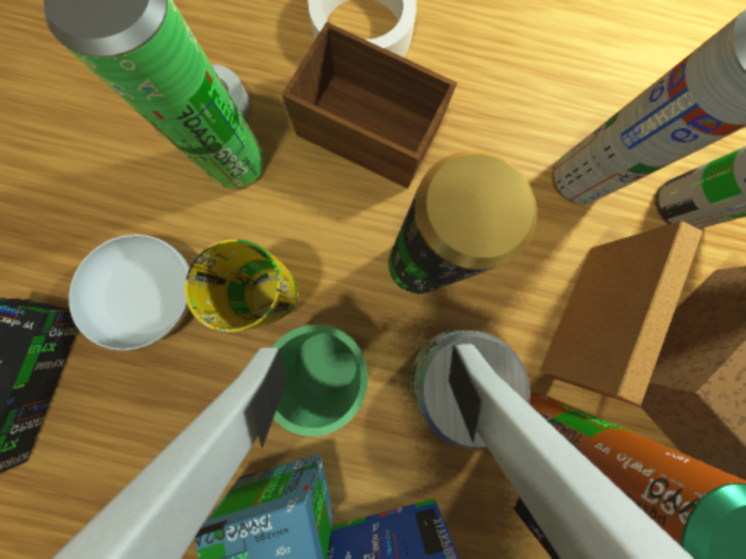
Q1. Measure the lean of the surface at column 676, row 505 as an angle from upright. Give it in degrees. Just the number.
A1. 0

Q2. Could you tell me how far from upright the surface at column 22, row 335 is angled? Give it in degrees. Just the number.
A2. 89

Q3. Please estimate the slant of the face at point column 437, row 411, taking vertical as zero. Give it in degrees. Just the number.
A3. 89

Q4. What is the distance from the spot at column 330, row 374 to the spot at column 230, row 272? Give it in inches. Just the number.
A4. 4

